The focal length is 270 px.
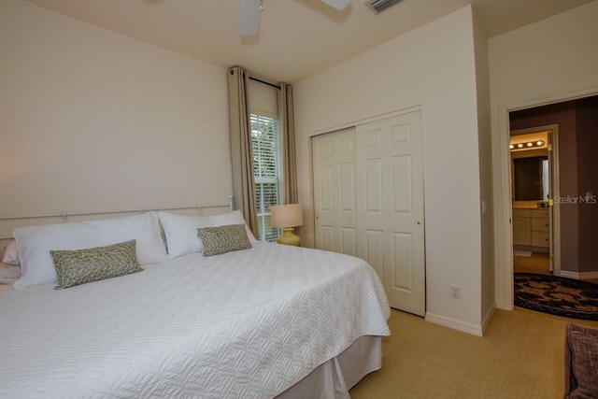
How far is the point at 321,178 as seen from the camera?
11.6 ft

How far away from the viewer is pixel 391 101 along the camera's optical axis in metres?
2.75

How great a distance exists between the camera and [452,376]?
1783mm

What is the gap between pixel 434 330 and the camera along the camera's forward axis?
2387 mm

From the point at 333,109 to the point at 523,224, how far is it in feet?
15.1

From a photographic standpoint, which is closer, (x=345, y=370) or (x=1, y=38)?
(x=345, y=370)

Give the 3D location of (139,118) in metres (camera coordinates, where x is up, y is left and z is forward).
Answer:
(0.76, 1.49, 2.53)

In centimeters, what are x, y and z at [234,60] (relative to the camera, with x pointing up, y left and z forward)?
(155, 71, 301)

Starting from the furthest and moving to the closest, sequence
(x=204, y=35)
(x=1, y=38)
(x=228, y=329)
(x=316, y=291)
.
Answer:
(x=204, y=35), (x=1, y=38), (x=316, y=291), (x=228, y=329)

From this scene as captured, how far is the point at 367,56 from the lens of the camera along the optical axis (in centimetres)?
293

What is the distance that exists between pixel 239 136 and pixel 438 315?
2.75m

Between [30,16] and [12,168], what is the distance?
45.6 inches

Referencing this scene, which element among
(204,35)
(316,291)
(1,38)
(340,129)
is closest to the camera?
(316,291)

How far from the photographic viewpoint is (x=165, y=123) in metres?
2.71

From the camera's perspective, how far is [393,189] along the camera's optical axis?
2.78m

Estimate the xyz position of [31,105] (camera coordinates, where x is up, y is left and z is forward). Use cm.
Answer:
(71, 200, 202)

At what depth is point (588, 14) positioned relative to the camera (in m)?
2.26

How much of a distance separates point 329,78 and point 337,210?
64.0 inches

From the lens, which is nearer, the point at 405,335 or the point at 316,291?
the point at 316,291

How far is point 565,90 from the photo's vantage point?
238cm

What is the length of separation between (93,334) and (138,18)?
2.43 meters

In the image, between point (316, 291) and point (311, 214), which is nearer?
point (316, 291)

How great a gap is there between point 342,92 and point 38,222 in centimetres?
309
